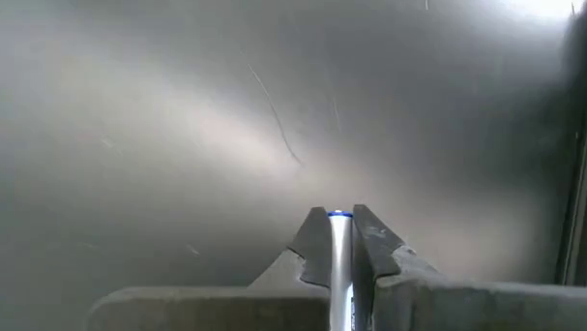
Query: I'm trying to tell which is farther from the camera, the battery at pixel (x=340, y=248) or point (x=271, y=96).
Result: point (x=271, y=96)
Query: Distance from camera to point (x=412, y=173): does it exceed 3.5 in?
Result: yep
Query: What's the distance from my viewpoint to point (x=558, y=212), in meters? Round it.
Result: 0.21 m
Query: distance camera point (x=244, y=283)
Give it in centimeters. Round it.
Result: 16 cm
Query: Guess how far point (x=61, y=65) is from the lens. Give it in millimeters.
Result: 177 mm
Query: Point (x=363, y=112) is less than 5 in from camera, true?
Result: nope
